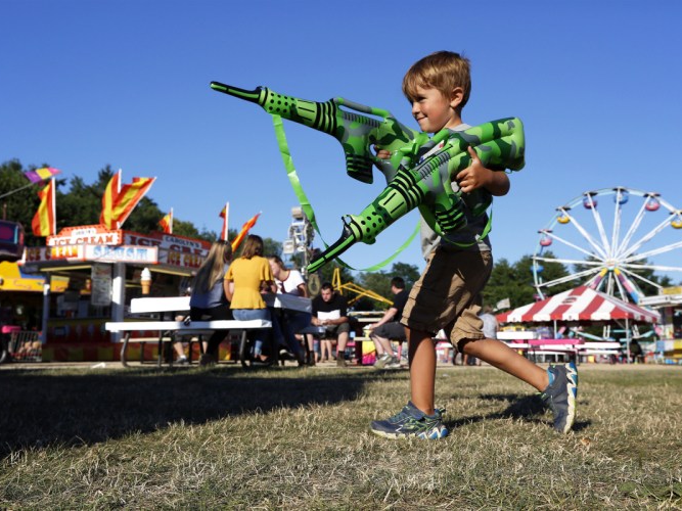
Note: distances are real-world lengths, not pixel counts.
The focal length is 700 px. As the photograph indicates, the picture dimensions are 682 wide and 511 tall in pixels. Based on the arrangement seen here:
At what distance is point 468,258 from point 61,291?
2136cm

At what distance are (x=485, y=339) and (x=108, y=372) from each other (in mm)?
6272

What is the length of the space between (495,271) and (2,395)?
55348mm

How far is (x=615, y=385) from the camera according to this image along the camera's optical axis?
6.53m

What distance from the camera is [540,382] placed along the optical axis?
10.4ft

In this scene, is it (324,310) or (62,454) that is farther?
(324,310)

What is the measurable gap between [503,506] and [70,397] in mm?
3825

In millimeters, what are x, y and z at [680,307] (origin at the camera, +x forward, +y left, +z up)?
(30711, -14923, -2270)

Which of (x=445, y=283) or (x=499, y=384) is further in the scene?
(x=499, y=384)

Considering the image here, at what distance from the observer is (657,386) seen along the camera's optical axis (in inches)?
254

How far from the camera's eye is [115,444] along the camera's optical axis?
2.65 metres

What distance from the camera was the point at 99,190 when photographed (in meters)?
51.8

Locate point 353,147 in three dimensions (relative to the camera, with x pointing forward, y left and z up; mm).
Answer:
(2857, -50, 440)

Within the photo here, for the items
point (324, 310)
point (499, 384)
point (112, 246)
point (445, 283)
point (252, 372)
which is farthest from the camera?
point (112, 246)

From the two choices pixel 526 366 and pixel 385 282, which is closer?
pixel 526 366

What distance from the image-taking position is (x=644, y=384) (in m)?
6.88

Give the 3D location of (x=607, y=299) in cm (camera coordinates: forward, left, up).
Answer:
(2326, -888, -148)

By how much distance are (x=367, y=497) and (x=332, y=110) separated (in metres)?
1.60

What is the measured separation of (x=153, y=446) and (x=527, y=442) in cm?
141

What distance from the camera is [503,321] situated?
25.0m

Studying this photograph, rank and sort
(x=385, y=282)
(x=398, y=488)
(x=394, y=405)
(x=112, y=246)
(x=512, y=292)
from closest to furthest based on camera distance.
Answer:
1. (x=398, y=488)
2. (x=394, y=405)
3. (x=112, y=246)
4. (x=512, y=292)
5. (x=385, y=282)

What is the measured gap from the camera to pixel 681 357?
23.6 m

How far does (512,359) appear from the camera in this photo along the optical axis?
3.18 metres
